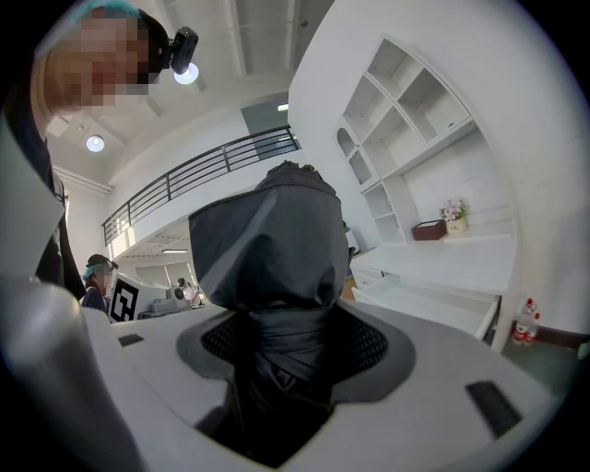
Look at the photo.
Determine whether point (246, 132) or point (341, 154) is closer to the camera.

Point (341, 154).

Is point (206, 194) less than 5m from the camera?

Yes.

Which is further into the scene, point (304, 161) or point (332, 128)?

Point (304, 161).

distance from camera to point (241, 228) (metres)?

0.08m.

